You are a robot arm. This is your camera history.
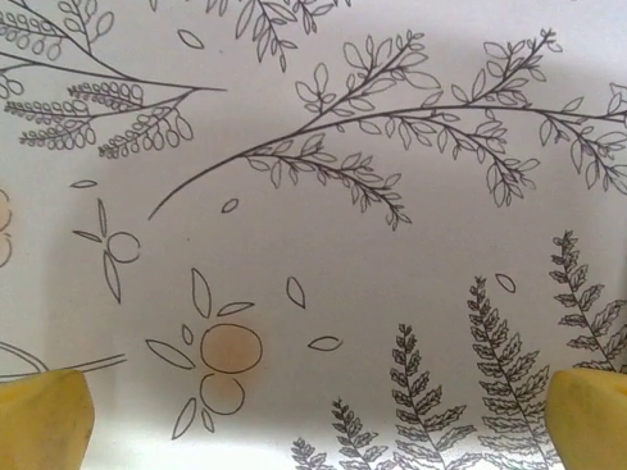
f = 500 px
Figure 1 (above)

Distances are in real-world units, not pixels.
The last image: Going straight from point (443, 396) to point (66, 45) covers 10 centimetres.
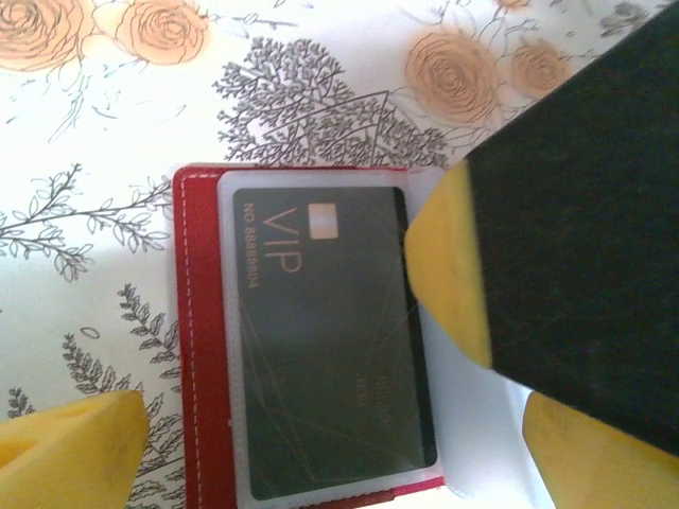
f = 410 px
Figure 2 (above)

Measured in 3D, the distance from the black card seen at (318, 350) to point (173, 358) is 4 centimetres.
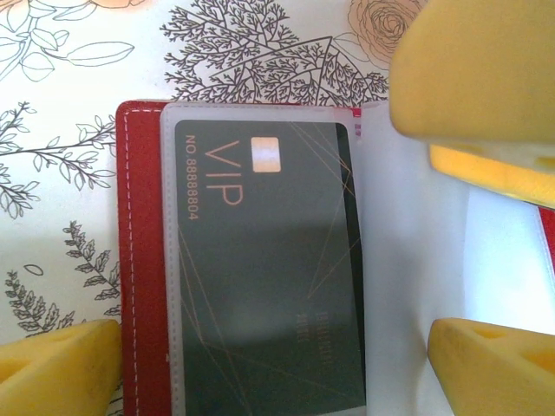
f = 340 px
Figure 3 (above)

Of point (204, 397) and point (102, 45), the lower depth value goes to point (204, 397).
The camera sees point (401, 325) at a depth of 10 centimetres.
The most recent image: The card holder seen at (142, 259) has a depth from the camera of 9 centimetres.
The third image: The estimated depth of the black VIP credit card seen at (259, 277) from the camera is 10 centimetres.
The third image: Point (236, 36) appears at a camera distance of 12 centimetres.
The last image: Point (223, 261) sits 9 centimetres from the camera.
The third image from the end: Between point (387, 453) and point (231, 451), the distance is 3 centimetres.
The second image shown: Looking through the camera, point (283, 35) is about 15 centimetres away.
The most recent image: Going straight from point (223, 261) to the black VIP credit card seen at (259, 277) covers 1 centimetre.
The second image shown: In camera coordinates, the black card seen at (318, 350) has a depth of 12 centimetres.
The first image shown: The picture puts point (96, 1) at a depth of 10 centimetres.
